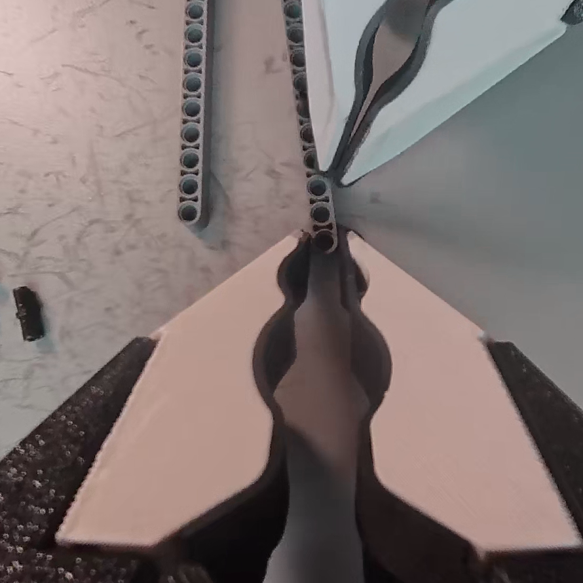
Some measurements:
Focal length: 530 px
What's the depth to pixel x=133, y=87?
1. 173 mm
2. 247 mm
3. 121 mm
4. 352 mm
1. 173 mm
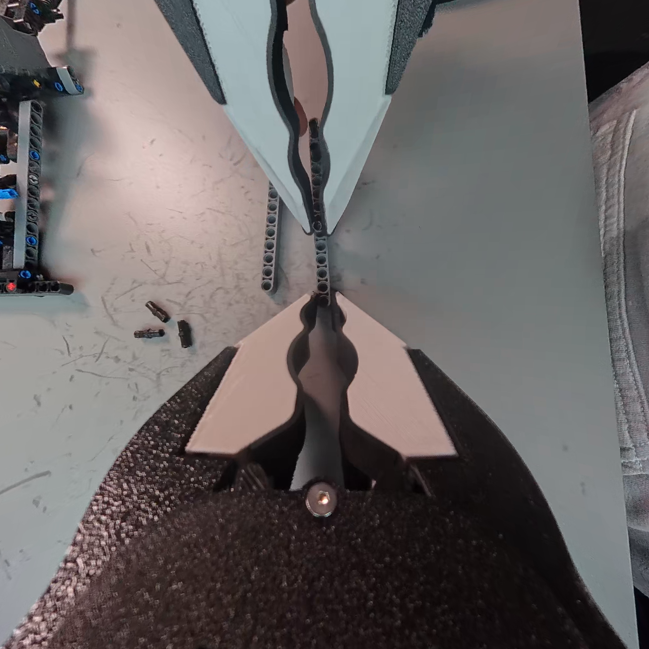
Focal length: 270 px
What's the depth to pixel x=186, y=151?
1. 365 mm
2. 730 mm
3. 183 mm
3. 183 mm
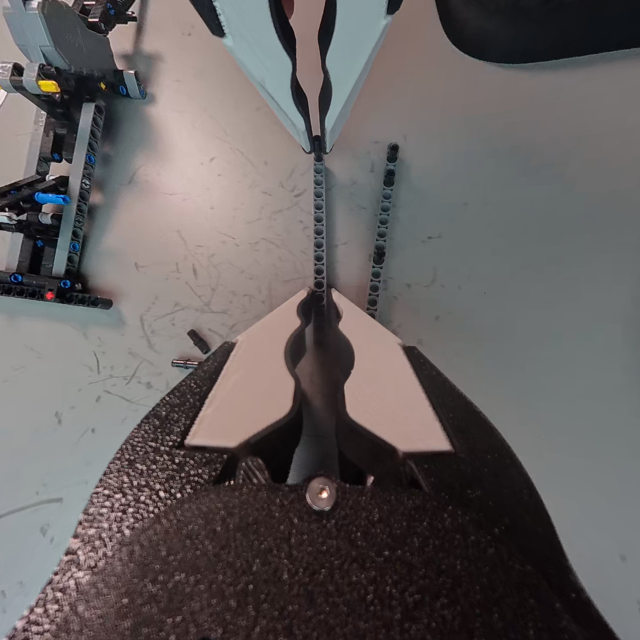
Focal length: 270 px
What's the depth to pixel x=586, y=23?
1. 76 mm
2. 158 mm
2. 158 mm
